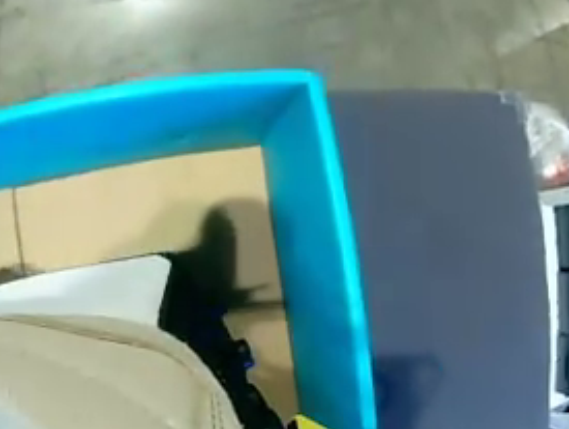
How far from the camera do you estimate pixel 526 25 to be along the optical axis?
1569mm

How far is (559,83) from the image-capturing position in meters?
1.582

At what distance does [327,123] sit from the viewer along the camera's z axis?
234mm

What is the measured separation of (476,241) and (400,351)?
0.457 feet

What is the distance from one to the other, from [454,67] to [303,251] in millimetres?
1394

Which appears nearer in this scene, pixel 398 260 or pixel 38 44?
pixel 398 260

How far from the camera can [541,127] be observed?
1.205 metres

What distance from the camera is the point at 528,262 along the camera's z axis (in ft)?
1.426

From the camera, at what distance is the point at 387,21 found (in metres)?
1.368

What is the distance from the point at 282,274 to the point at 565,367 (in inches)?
53.75

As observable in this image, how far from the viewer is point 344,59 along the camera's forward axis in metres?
1.306

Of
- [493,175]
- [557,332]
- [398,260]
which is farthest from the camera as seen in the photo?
[557,332]

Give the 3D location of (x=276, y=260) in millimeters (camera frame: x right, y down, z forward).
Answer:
(-7, 37, 357)

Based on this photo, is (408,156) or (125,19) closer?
(408,156)

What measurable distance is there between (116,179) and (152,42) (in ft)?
3.227

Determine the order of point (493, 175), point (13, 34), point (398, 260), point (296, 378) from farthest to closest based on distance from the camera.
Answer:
1. point (13, 34)
2. point (493, 175)
3. point (398, 260)
4. point (296, 378)

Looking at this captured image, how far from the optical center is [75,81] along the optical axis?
109.1 cm

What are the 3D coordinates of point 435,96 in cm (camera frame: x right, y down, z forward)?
(15.9, -12.6, 42.9)

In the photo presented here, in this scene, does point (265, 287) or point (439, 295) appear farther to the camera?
point (439, 295)

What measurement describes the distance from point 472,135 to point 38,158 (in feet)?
1.340

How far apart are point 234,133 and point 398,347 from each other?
0.242 m

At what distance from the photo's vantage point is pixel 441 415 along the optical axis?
15.22 inches

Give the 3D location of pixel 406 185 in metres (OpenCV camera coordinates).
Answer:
(0.117, -0.029, 0.407)
